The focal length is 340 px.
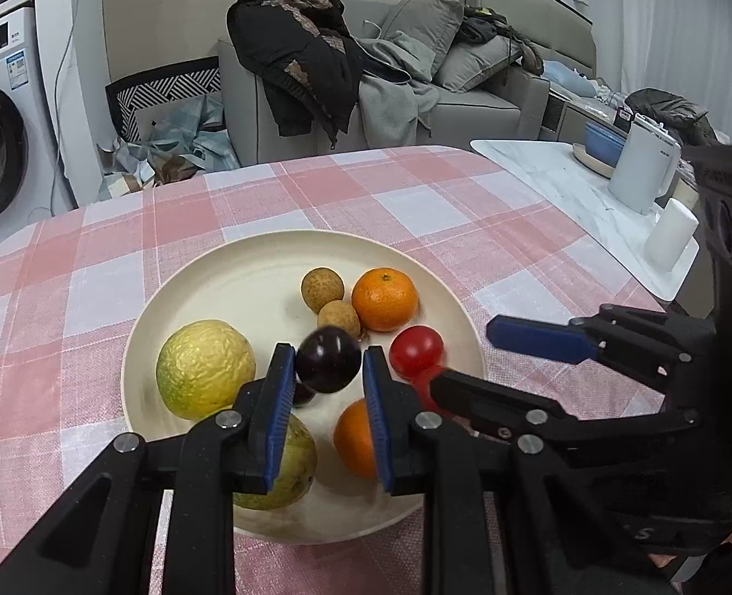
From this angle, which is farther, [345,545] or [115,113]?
[115,113]

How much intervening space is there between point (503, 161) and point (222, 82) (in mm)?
1211

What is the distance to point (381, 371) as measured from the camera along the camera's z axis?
0.107m

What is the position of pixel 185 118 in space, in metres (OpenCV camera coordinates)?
(-0.776, -0.774, 1.172)

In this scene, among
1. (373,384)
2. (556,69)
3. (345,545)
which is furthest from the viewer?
(556,69)

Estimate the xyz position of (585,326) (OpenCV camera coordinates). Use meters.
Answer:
(0.110, 0.017, 0.144)

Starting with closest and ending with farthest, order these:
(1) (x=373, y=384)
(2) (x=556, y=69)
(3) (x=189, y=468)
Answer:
(3) (x=189, y=468), (1) (x=373, y=384), (2) (x=556, y=69)

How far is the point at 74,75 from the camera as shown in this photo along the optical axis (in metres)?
0.532

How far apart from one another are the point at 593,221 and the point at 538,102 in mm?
1066

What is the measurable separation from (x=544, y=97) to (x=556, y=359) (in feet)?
5.329

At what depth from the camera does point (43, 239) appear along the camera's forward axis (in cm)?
22.5

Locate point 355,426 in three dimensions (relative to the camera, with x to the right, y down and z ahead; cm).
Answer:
(-0.3, 5.6, 13.9)

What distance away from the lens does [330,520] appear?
0.124 metres

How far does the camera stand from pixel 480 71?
1.149 m

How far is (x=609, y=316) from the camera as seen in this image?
0.150m

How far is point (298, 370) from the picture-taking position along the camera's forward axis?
0.376 feet

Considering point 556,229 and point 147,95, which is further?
point 147,95

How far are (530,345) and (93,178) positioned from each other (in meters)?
1.218

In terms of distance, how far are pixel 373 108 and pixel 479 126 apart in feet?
1.660

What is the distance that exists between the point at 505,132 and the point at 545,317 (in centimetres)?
132.8

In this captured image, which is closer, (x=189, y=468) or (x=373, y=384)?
(x=189, y=468)

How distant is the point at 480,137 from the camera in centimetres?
119.6

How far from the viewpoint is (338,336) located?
11.6cm
